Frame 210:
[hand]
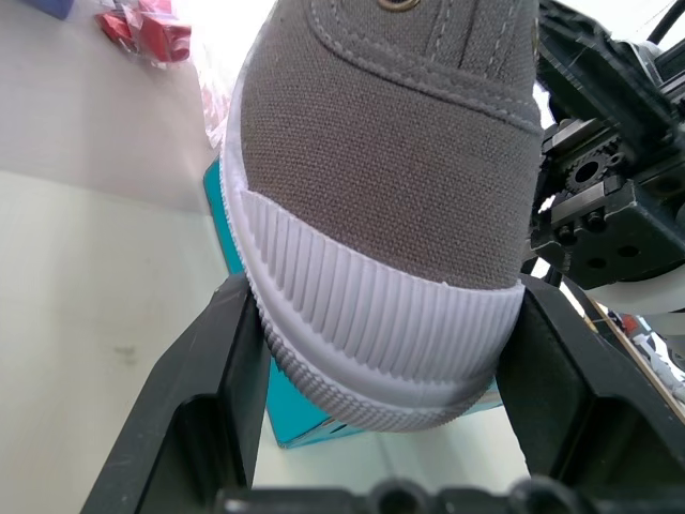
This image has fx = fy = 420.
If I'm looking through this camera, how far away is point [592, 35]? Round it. 0.11 m.
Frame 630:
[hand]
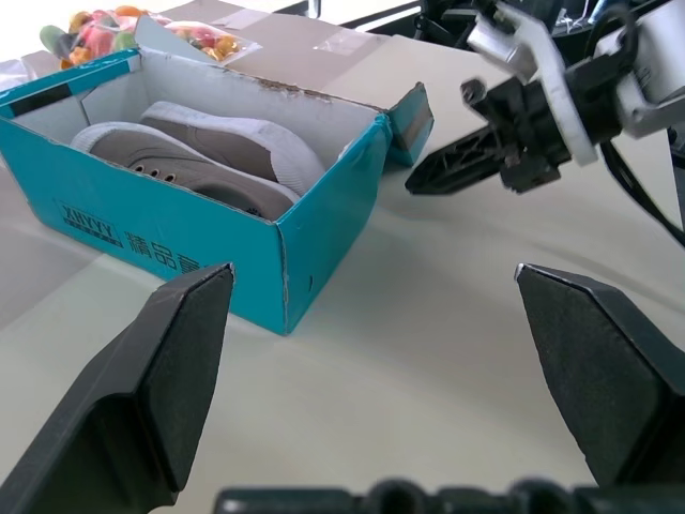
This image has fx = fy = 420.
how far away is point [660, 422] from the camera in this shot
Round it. 0.06 m.
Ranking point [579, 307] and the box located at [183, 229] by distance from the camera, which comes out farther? The box located at [183, 229].
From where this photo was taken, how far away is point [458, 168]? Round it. 0.32 m.
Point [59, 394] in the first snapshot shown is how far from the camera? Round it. 0.18 m.
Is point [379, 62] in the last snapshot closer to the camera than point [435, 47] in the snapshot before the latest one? No.
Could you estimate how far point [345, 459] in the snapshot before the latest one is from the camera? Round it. 0.27 m.
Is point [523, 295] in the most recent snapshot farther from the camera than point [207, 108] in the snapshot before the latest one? No.
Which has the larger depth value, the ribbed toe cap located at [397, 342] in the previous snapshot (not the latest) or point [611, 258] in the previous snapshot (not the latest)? Point [611, 258] in the previous snapshot (not the latest).
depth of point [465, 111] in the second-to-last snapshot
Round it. 0.07 m.
